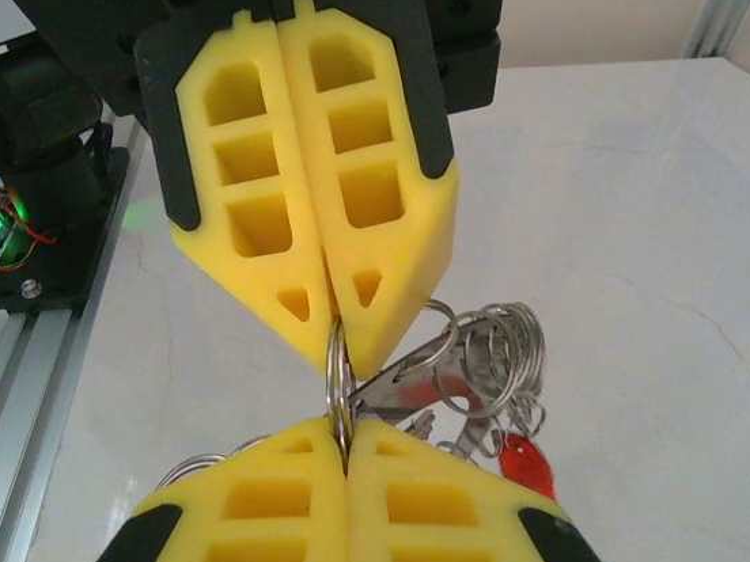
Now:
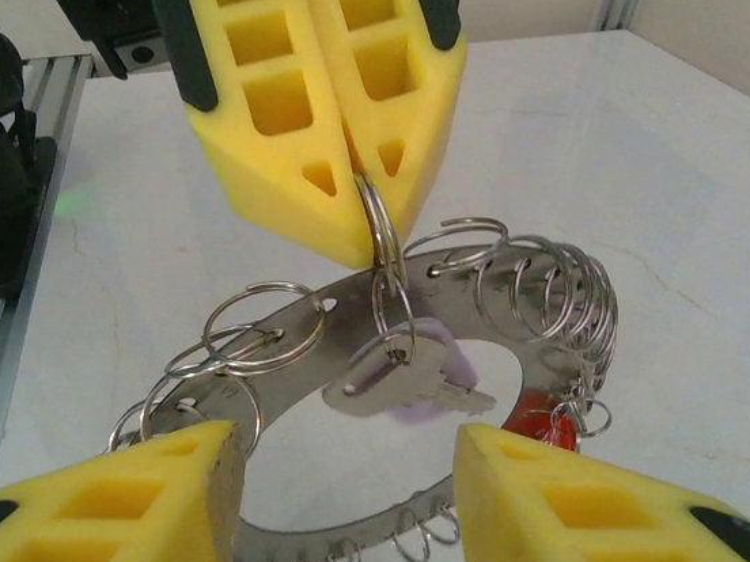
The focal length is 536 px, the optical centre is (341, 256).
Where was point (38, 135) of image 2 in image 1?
[114, 145]
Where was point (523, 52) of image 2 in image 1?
[604, 79]
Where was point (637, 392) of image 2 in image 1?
[698, 476]
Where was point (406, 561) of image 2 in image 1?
out of view
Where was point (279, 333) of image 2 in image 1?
moved
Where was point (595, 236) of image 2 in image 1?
[666, 293]
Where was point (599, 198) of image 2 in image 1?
[674, 250]
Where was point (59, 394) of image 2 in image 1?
[113, 411]
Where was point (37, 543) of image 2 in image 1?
on the gripper
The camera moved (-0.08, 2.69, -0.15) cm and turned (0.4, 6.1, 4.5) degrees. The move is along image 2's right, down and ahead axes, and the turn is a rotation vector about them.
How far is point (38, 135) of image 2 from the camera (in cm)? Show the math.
Same point in image 1: (114, 145)
Lens distortion: small
Without the rotation = (114, 145) rotated by (-0.4, -6.1, -4.5) degrees = (35, 164)
Disparity in y = 164 - 135 = 29 px
Pixels from centre = 164 - 256 = -92 px
Depth = (focal length * move down - pixels from centre * move ahead) / disparity = (536 * 2.69 - (-92) * (-0.15)) / 29 = (1441.84 - 13.8) / 29 = 1428.04 / 29 = 49.2 cm
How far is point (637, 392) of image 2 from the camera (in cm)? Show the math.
Same point in image 1: (698, 476)
Lens distortion: small
Without the rotation = (698, 476) rotated by (-0.4, -6.1, -4.5) degrees = (637, 442)
Disparity in y = 442 - 392 = 50 px
Pixels from centre = 442 - 256 = 186 px
Depth = (focal length * move down - pixels from centre * move ahead) / disparity = (536 * 2.69 - 186 * (-0.15)) / 50 = (1441.84 - (-27.9)) / 50 = 1469.74 / 50 = 29.4 cm
